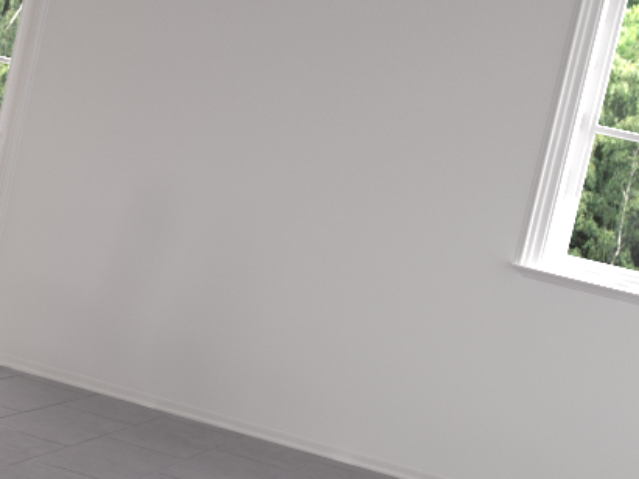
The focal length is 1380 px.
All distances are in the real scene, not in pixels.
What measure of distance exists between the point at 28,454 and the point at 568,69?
224 centimetres

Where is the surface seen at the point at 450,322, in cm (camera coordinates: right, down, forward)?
(47, 30, 495)

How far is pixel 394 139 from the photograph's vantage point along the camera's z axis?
5.01m

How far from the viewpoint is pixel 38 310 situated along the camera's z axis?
541 cm

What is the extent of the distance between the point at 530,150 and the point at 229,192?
3.74ft

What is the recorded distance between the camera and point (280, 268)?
5130mm

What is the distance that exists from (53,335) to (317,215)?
3.81 ft

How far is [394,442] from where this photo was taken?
501 cm

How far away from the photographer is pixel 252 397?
5.16m

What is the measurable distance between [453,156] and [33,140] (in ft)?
5.44

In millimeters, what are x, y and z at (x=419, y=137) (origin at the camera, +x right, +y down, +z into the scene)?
(361, -368, 4981)

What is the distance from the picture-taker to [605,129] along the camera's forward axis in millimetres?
4982

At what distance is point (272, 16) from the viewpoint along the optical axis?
5139 mm

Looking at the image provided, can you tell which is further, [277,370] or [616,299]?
[277,370]

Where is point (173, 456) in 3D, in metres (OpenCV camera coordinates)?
(-0.48, 0.72, 4.59)

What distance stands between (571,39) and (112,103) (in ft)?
5.76

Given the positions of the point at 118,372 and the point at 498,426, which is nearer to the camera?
the point at 498,426

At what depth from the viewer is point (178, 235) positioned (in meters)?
5.25

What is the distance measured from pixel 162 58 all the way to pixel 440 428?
174 centimetres

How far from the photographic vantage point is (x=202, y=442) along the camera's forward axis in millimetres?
4884
